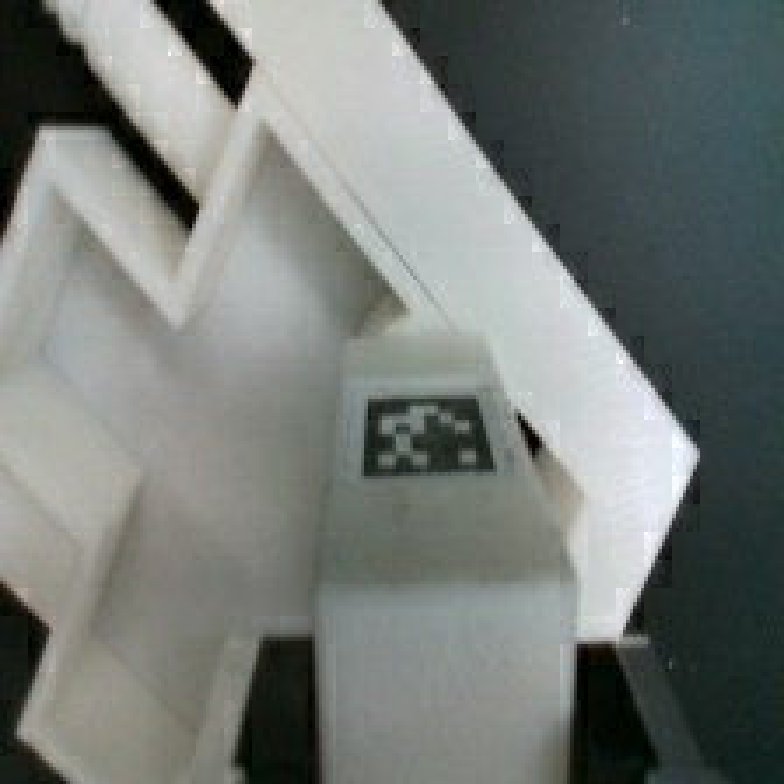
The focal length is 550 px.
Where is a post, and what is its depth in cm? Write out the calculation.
Position in the image: (428, 526)
Opposite edges: (320, 558), (568, 558)
Apparent size = 568 - 320 = 248 px
Real size ≈ 3.0 cm
Depth = focal length × real size / apparent size = 550 × 3.0 / 248 = 6.7 cm
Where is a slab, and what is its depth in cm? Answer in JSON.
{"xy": [141, 334], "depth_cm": 14.4}
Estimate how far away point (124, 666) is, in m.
0.156
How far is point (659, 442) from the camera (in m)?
0.128
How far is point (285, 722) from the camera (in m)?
0.072
